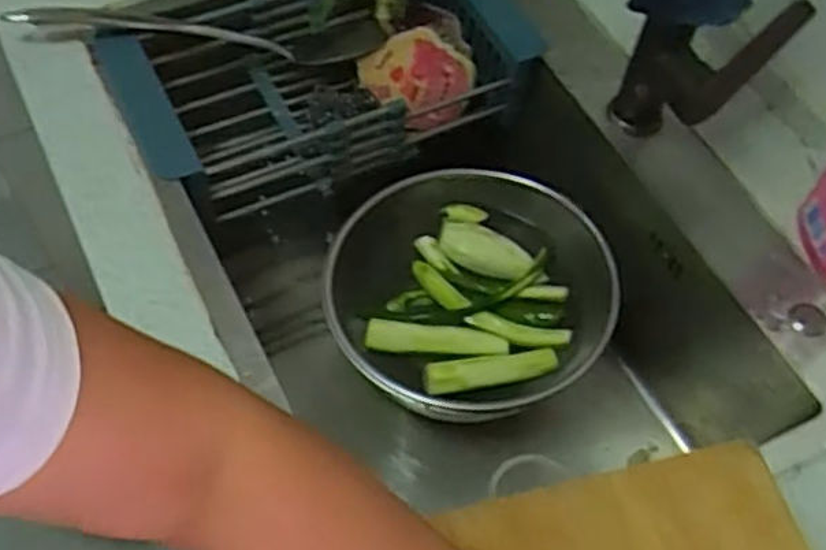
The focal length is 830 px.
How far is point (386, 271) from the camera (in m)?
0.73
